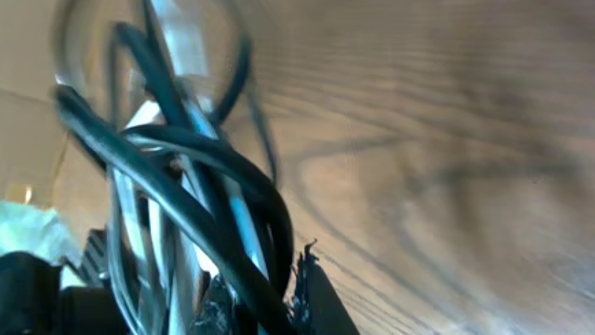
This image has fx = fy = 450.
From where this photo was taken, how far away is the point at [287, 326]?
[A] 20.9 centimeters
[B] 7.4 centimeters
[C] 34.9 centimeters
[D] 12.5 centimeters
[B] 7.4 centimeters
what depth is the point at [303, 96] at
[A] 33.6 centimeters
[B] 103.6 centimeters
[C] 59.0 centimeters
[A] 33.6 centimeters
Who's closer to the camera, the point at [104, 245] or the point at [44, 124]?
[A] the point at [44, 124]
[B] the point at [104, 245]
[B] the point at [104, 245]
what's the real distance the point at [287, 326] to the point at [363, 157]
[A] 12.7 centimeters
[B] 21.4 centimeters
[B] 21.4 centimeters
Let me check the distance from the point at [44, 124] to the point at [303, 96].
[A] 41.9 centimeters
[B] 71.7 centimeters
[B] 71.7 centimeters
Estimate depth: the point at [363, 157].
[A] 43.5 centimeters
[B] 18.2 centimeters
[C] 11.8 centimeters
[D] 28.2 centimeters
[D] 28.2 centimeters
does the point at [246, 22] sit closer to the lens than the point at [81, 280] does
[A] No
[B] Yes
[B] Yes
